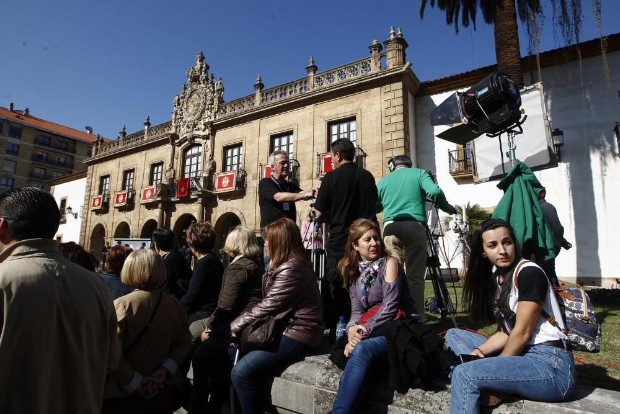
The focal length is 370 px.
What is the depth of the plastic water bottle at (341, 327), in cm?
318.0
